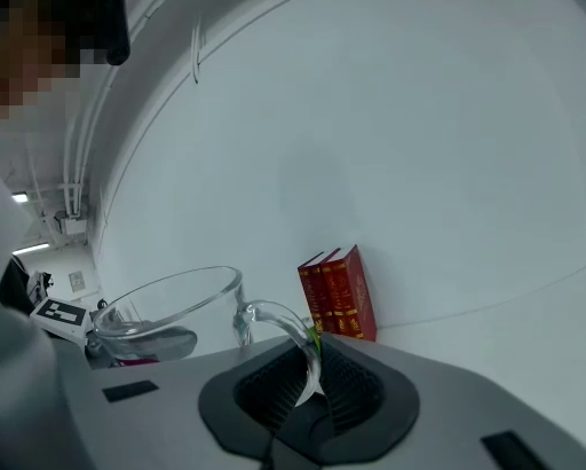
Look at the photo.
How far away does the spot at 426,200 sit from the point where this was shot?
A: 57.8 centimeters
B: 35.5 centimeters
B
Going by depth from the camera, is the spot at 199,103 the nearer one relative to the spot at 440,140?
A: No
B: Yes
A
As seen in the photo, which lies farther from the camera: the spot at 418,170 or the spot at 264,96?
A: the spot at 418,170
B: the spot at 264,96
B
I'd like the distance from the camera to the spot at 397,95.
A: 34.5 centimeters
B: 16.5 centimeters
A
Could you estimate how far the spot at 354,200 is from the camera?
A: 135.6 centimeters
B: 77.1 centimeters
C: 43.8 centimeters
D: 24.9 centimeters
C
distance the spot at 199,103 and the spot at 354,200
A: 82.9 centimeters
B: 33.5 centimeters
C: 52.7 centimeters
A
